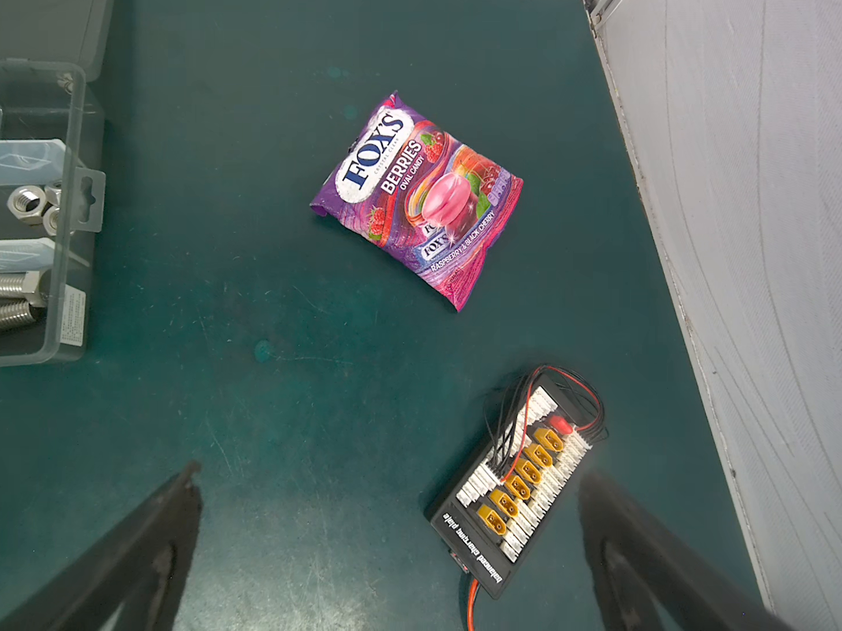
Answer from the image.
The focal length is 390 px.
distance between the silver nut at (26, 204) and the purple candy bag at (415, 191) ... 11.5 in
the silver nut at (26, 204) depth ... 11.4 in
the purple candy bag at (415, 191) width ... 5.6 in
